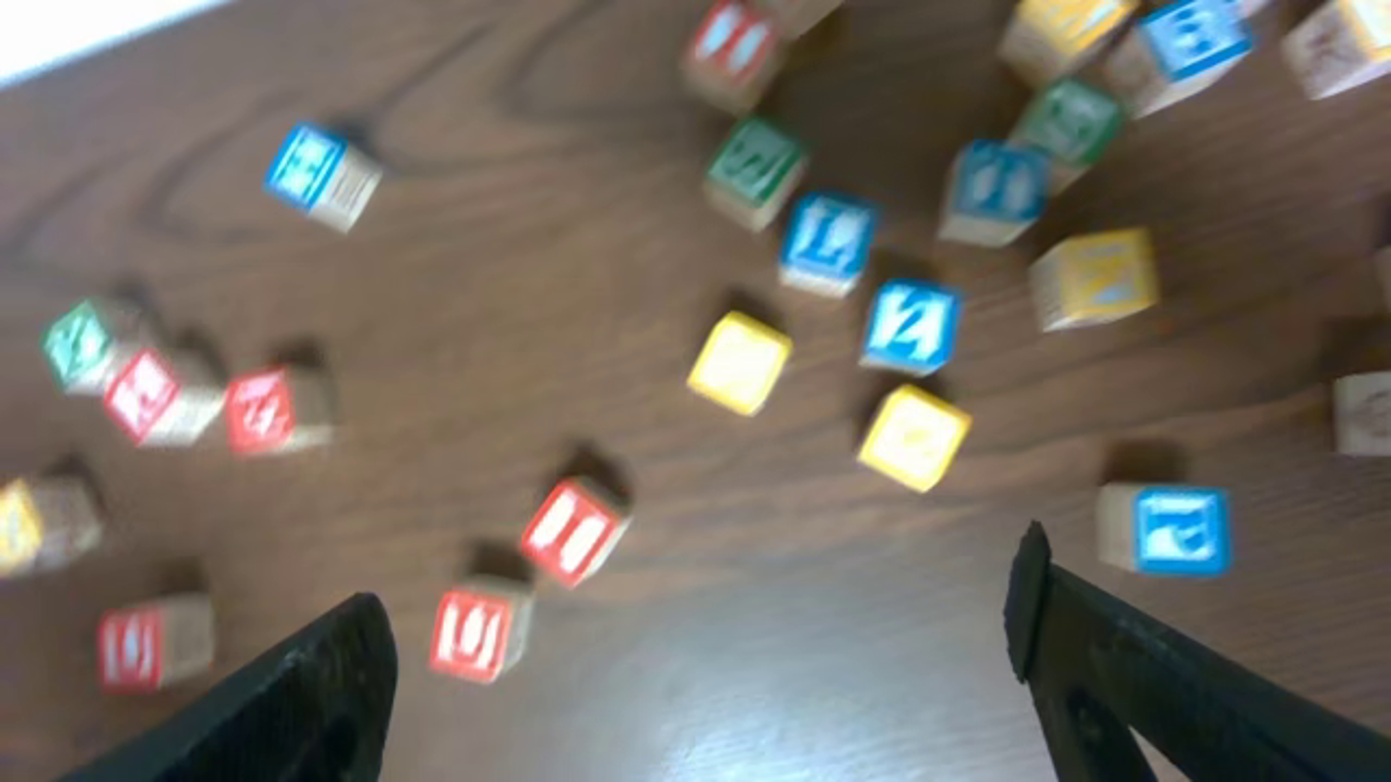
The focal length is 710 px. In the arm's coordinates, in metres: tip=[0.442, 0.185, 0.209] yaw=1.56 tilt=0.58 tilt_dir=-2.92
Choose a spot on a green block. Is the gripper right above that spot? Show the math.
Green block: at (761, 153)
Where the gripper would land: (765, 536)
Gap right in the picture ≈ 0.001 m
Gap up in the picture ≈ 0.156 m
Picture right, in the arm's axes = (cos(yaw), sin(yaw)) = (cos(1.56), sin(1.56)) = (0.011, 1.000)
Picture up, in the arm's axes = (-sin(yaw), cos(yaw)) = (-1.000, 0.011)
Move = gap right × picture right + gap up × picture up = 0.001 × (0.011, 1.000) + 0.156 × (-1.000, 0.011) = (-0.156, 0.003) m
New position = tip + move = (0.442, 0.185) + (-0.156, 0.003) = (0.286, 0.188) m
Length of the move = √((-0.156)² + 0.003²) = 0.156 m
Lined up (within 0.02 m)? 0.156 ≥ 0.02, so no
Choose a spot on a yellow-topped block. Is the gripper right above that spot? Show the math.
Yellow-topped block: at (735, 370)
Where the gripper would land: (765, 536)
Gap right in the picture ≈ -0.010 m
Gap up in the picture ≈ 0.067 m
Picture right, in the arm's axes = (cos(yaw), sin(yaw)) = (cos(1.56), sin(1.56)) = (0.011, 1.000)
Picture up, in the arm's axes = (-sin(yaw), cos(yaw)) = (-1.000, 0.011)
Move = gap right × picture right + gap up × picture up = -0.010 × (0.011, 1.000) + 0.067 × (-1.000, 0.011) = (-0.067, -0.009) m
New position = tip + move = (0.442, 0.185) + (-0.067, -0.009) = (0.375, 0.176) m
Length of the move = √((-0.067)² + (-0.009)²) = 0.068 m
Lined up (within 0.02 m)? 0.068 ≥ 0.02, so no
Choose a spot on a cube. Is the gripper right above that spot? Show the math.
Cube: at (1161, 522)
Where the gripper would land: (765, 536)
Gap right in the picture ≈ 0.147 m
Gap up in the picture ≈ 0.010 m
Picture right, in the arm's axes = (cos(yaw), sin(yaw)) = (cos(1.56), sin(1.56)) = (0.011, 1.000)
Picture up, in the arm's axes = (-sin(yaw), cos(yaw)) = (-1.000, 0.011)
Move = gap right × picture right + gap up × picture up = 0.147 × (0.011, 1.000) + 0.010 × (-1.000, 0.011) = (-0.008, 0.147) m
New position = tip + move = (0.442, 0.185) + (-0.008, 0.147) = (0.434, 0.332) m
Length of the move = √((-0.008)² + 0.147²) = 0.147 m
Lined up (within 0.02 m)? 0.147 ≥ 0.02, so no
